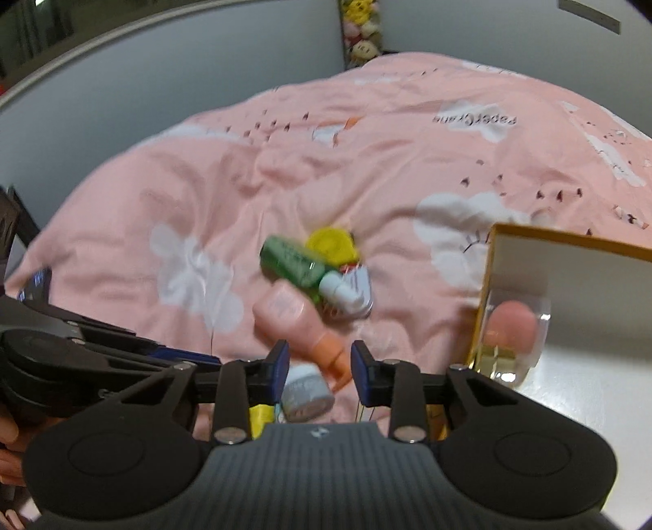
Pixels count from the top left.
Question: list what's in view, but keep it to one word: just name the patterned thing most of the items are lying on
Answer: Bedding

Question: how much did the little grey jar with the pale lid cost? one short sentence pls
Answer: The photo can't tell me what the jar cost.

Question: Quick one: depth of the green bottle at x=291, y=261 (cm)? Digits only.
Answer: 27.5

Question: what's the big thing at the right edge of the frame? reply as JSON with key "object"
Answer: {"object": "open white box with an orange-yellow rim"}

Question: Estimate how far the pink bottle at x=285, y=314 lies from the pink ball at x=511, y=326 in the physical scene. Answer in cm. Digits only.
Answer: 18.9

